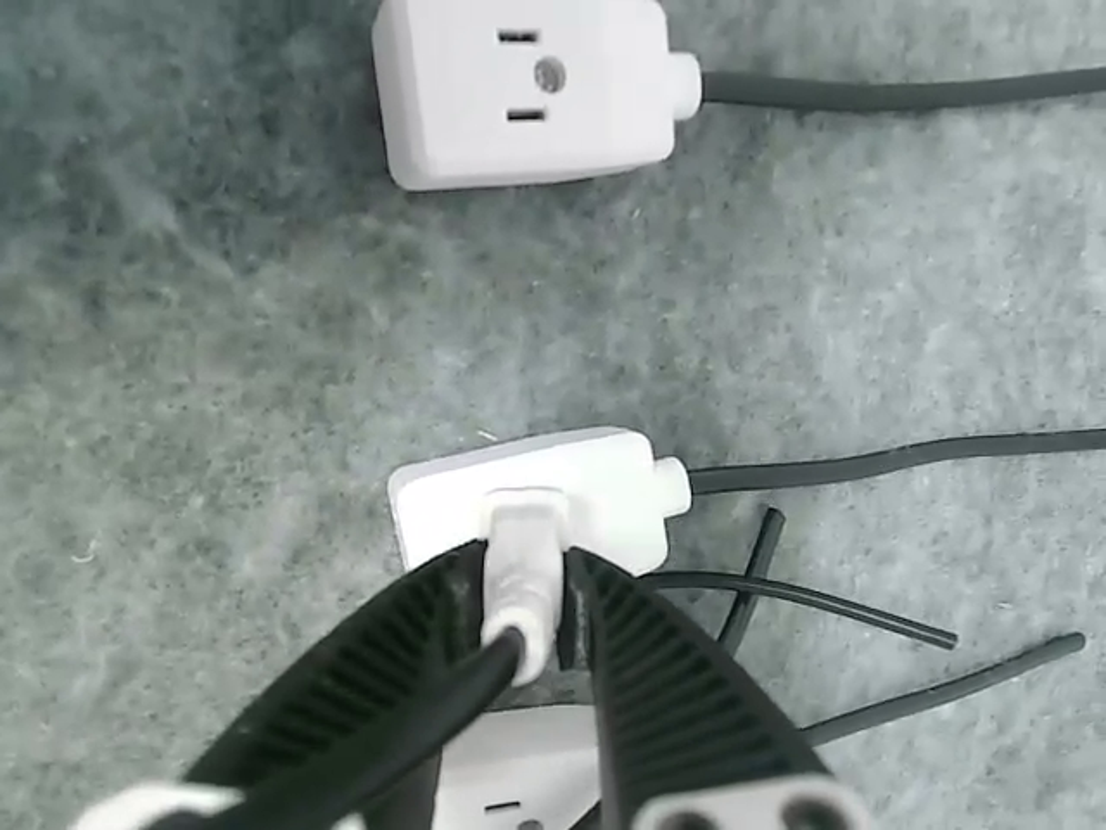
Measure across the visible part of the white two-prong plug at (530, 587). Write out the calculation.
Physical span ≈ 1.1 cm
Edges: (485, 582), (560, 591)
Span in pixels = √((560 − 485)² + (591 − 582)²) = 76 px
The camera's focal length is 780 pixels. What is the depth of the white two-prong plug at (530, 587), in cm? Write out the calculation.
Depth = focal length × physical span ÷ span in pixels = 780 × 1.1 ÷ 76 = 11.3 cm
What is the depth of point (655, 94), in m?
0.129
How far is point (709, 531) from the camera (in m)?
0.169
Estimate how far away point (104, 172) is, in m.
0.124
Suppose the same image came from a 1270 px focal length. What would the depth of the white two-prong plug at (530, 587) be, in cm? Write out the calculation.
Depth = focal length × physical span ÷ span in pixels = 1270 × 1.1 ÷ 76 = 18.4 cm
